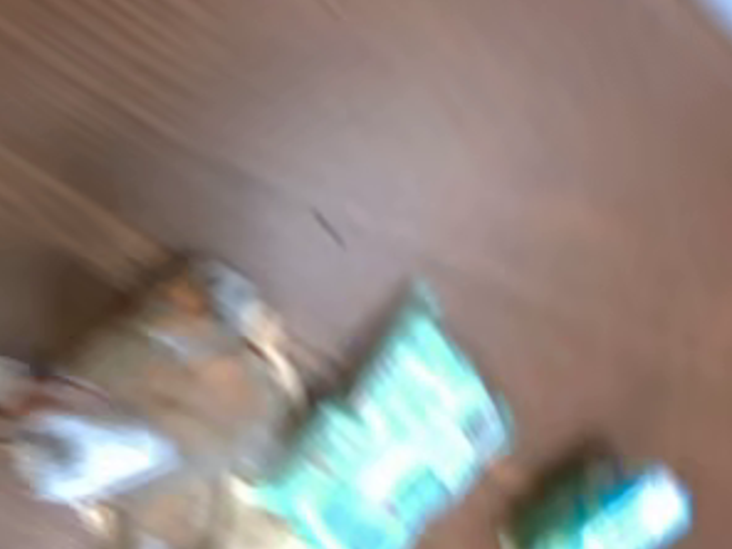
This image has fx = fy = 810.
the teal packet seen at (396, 446) z-depth (cm) ... 37.0
the teal packet seen at (396, 446) measured length (cm) ... 11.6
width of the teal packet seen at (396, 446) (cm) ... 7.4
